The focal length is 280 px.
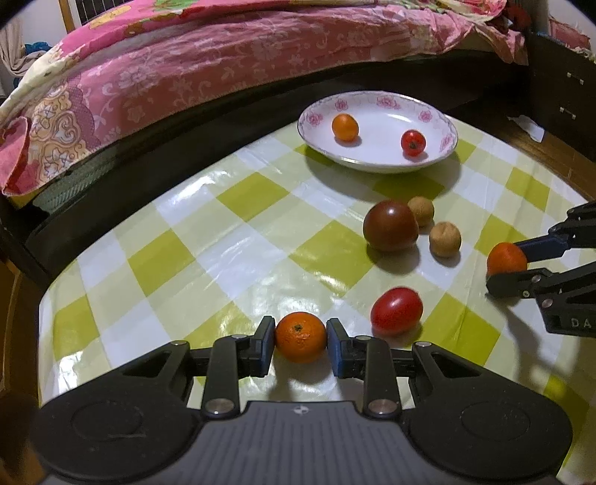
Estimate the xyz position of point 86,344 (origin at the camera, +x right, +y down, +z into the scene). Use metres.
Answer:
(-0.187, 0.075, 0.180)

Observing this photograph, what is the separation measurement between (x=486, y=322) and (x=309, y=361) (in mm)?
134

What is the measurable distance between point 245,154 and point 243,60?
0.410 feet

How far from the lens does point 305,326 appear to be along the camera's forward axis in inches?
5.61

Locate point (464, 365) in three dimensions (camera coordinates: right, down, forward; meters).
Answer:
(0.053, 0.035, 0.074)

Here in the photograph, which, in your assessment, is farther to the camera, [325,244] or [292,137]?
[292,137]

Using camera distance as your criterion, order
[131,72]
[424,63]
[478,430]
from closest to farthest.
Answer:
[478,430]
[131,72]
[424,63]

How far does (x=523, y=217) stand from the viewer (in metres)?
0.216

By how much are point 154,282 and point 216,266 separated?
0.060 meters

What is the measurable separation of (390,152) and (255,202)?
0.160m

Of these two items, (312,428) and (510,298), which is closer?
(312,428)

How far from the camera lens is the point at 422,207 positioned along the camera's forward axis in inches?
8.49

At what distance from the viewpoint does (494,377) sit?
0.062 metres

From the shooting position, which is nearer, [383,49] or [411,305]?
[411,305]

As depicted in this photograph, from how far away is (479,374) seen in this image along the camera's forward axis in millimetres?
67

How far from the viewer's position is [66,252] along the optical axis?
250 millimetres

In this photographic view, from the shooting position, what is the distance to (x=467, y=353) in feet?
0.512

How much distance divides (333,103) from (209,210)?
218 mm

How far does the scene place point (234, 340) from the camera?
0.102 m

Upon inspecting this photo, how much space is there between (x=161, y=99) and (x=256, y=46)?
0.448 ft

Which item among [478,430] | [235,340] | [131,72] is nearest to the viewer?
[478,430]

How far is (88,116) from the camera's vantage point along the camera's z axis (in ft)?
0.686

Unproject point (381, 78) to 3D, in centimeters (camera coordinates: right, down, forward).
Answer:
(14.2, -31.6, 39.7)
